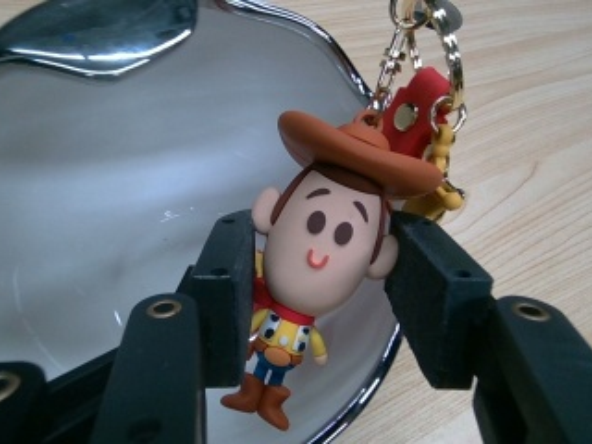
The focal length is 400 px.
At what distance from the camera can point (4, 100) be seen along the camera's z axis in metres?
0.080

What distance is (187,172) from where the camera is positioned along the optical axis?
15.5cm

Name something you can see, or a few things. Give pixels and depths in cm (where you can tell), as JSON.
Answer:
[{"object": "cowboy keychain", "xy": [320, 250], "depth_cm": 8.7}, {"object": "shiny metal bowl", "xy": [30, 185]}]

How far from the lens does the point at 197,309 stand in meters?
0.069

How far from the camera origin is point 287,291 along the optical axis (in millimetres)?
89

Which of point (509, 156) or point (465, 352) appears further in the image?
point (509, 156)

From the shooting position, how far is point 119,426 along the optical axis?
0.046 m

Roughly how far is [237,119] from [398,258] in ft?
0.276

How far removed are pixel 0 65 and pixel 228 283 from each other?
0.195 ft

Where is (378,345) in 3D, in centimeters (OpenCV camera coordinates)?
(1.9, 2.9, 9.6)

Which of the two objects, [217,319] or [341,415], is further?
[341,415]

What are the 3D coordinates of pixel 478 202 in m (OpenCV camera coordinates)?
(0.107, -0.011, 0.238)

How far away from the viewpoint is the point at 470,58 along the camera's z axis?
0.306 meters

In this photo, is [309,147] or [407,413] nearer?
[309,147]

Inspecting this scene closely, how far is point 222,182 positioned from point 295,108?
0.134 feet

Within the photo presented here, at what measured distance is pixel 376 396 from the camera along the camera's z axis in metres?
0.173

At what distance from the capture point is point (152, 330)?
63mm

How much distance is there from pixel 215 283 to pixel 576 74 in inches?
14.52
